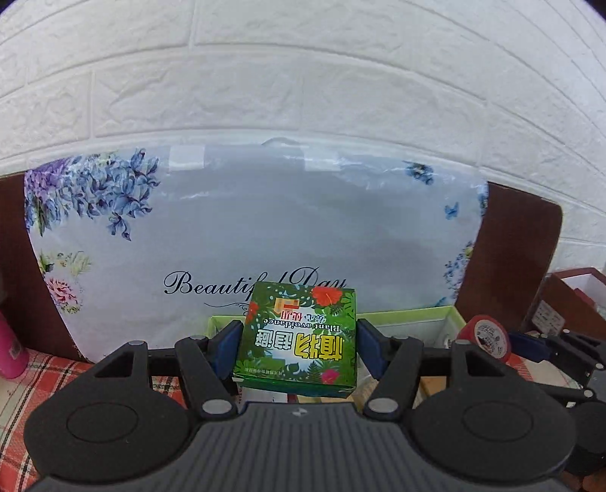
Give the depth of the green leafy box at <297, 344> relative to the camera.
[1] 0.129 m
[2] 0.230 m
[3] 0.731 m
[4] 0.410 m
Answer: [1] 0.129 m
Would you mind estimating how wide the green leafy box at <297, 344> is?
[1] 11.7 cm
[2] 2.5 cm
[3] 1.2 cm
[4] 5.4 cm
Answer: [4] 5.4 cm
